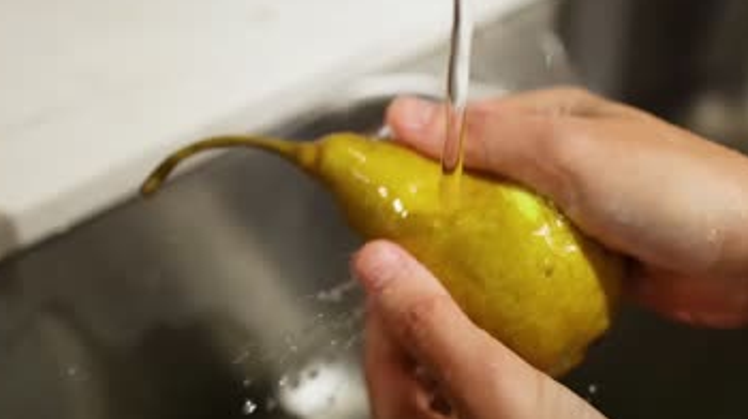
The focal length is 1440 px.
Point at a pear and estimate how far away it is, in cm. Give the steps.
Location: (462, 240)
Edges: (214, 137), (612, 317)
Apparent size = sqrt((612 - 214)**2 + (317 - 137)**2) = 437 px
Physical size ~ 11.5 cm
Distance from the camera = focal length * physical size / apparent size = 1440 * 11.5 / 437 = 37.9 cm
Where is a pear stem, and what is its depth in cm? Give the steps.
Location: (216, 144)
Edges: (139, 187), (302, 144)
Apparent size = sqrt((302 - 139)**2 + (187 - 144)**2) = 169 px
Physical size ~ 4.5 cm
Distance from the camera = focal length * physical size / apparent size = 1440 * 4.5 / 169 = 38.3 cm
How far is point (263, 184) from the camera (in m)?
0.47
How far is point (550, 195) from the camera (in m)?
0.39
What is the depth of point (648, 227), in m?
0.39
